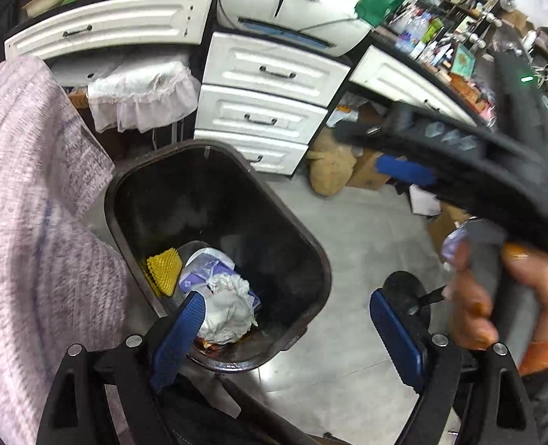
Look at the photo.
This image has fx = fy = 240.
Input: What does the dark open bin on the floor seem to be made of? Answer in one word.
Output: Plastic
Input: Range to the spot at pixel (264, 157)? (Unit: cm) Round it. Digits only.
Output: 90
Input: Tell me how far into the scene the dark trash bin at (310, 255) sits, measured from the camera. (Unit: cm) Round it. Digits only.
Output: 31
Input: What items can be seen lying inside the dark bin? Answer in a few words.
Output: A yellow textured piece and crumpled white and purplish wrapping
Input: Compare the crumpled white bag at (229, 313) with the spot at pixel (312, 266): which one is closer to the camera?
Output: spot at pixel (312, 266)
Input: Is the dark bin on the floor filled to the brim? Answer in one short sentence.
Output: No, it is mostly empty.
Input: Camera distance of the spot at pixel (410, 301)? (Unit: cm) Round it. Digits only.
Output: 89
